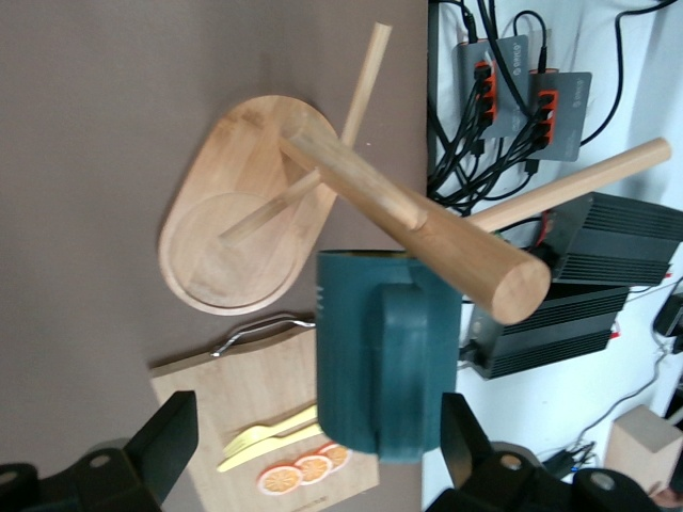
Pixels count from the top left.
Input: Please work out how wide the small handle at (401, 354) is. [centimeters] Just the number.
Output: 2.1
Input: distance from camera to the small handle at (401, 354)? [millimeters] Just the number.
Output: 172
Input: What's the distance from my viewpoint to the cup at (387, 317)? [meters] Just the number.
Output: 0.170
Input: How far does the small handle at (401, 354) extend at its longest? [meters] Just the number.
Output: 0.081
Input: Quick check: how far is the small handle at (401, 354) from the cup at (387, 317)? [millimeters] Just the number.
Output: 17
